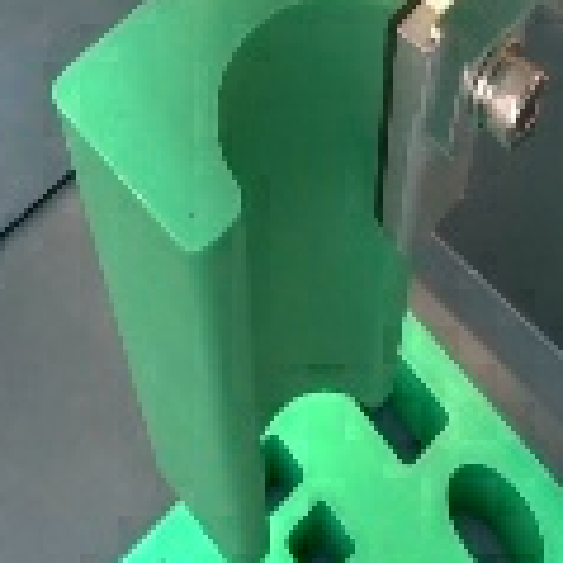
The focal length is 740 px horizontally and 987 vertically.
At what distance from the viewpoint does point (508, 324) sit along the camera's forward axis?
490 millimetres

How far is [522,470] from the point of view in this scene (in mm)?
391

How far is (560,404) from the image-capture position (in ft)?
1.516

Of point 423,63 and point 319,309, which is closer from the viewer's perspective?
point 423,63

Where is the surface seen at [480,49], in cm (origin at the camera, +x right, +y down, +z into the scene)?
(2.9, -2.6, 10.8)

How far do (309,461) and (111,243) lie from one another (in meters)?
0.292

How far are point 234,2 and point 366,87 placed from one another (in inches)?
1.01

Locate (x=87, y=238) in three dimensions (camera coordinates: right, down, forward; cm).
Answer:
(-13.8, -2.3, 52.9)

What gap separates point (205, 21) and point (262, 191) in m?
0.028

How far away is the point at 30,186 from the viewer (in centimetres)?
54.0

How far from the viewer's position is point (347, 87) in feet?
0.420

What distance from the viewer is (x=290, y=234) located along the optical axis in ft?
0.481

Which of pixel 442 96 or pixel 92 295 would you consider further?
pixel 92 295

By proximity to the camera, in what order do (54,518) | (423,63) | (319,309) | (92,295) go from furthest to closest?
(92,295)
(54,518)
(319,309)
(423,63)

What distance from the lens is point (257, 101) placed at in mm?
124

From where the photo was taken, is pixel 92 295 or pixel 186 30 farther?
pixel 92 295

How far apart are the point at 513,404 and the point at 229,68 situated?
0.391 meters

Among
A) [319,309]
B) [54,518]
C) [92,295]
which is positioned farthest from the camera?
[92,295]

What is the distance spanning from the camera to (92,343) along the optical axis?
0.491m

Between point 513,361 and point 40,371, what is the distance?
0.307 m

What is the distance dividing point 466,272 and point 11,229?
0.324 metres

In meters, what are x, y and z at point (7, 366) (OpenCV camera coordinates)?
(-0.179, 0.042, 0.484)

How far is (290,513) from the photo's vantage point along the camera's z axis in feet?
1.261
